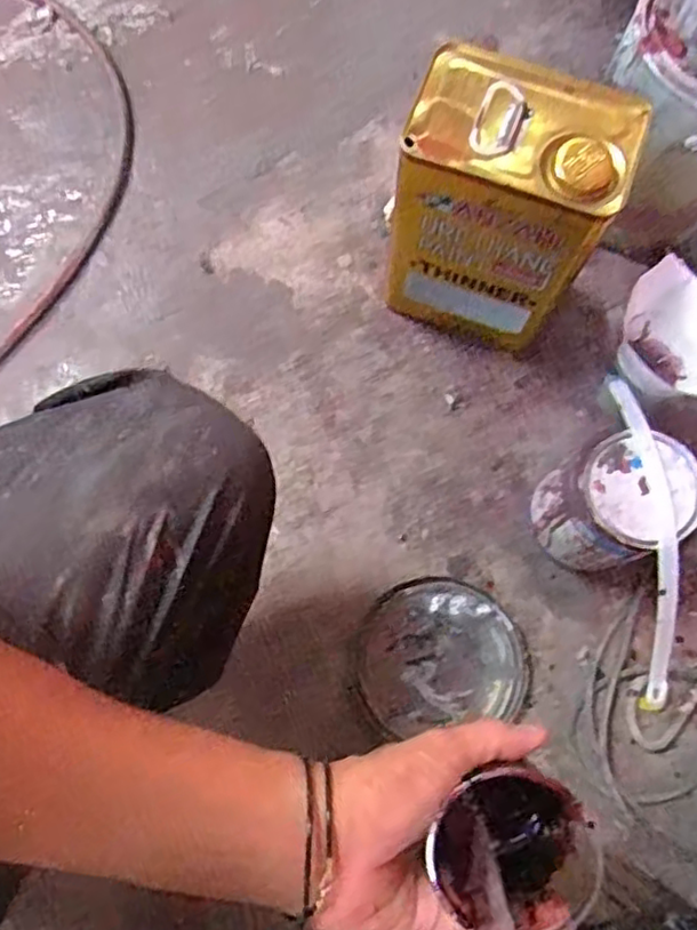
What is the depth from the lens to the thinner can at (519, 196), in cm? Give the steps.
Edge pixels: (545, 67), (463, 331)
Real size across the view ≈ 23.6 cm
Size in the image = sqrt((545 - 463)^2 + (331 - 67)^2) = 276 px
Focal length ≈ 730 px
Distance from the camera = focal length * real size / size in the image = 730 * 23.6 / 276 = 62.4 cm
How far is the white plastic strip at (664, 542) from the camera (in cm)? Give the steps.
Edge pixels: (624, 382), (660, 711)
Real size across the view ≈ 27.0 cm
Size in the image = sqrt((660 - 624)^2 + (711 - 382)^2) = 331 px
Distance from the camera = focal length * real size / size in the image = 730 * 27.0 / 331 = 59.5 cm
